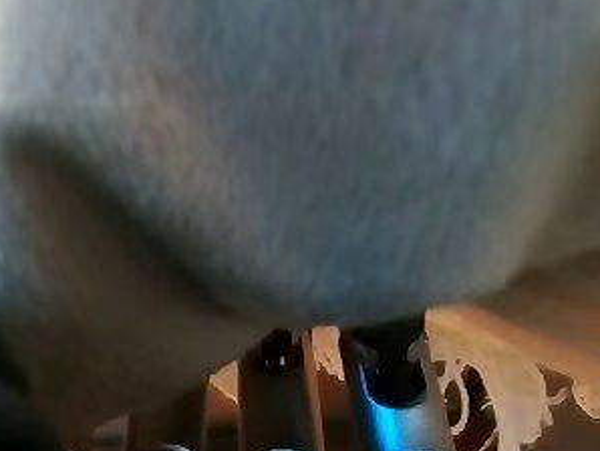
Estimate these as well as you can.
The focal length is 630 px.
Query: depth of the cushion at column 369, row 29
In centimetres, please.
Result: 6 cm
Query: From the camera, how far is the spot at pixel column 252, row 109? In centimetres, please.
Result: 6 cm
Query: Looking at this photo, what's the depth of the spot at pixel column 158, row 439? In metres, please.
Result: 0.09 m
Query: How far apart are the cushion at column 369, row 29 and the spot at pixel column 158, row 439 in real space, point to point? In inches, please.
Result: 3 in
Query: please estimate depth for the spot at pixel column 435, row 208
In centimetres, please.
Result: 7 cm
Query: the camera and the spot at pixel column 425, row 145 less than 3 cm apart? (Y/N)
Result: N
